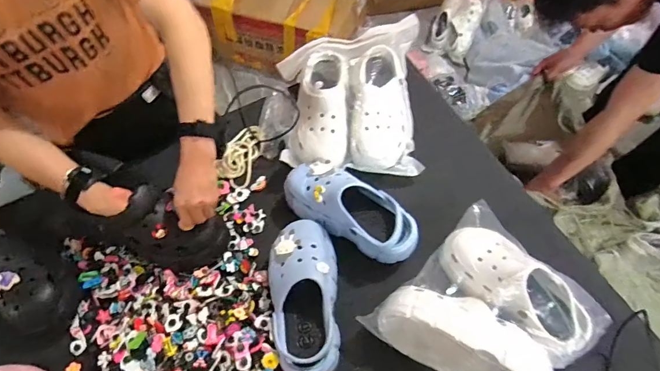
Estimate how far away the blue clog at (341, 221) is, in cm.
69.1
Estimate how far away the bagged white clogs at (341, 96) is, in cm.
77.9
